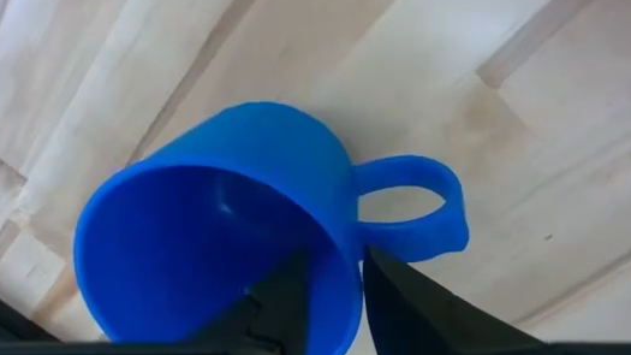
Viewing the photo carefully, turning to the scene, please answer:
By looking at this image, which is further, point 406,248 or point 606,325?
point 606,325

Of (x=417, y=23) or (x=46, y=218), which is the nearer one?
(x=417, y=23)

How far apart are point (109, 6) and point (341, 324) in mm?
160

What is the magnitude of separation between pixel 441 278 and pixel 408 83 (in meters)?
0.100

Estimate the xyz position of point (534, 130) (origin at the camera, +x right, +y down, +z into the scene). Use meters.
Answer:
(0.092, -0.020, 0.167)

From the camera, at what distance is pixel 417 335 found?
0.066 m

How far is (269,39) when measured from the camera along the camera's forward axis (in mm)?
164

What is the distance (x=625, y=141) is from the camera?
164mm

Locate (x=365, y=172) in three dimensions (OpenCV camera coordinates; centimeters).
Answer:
(1.9, -0.2, 15.1)

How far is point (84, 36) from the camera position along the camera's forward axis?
171mm

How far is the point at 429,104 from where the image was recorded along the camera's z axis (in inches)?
6.58

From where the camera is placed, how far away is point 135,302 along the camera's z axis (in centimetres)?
11.9

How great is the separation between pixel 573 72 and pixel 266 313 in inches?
6.19

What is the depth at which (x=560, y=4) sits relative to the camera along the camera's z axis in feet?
0.489

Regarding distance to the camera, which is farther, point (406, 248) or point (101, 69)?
point (101, 69)

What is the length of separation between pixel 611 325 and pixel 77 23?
0.294 m

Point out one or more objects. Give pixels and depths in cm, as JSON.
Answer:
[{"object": "handle", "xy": [412, 208], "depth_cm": 18.6}]

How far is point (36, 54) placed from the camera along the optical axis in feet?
0.580
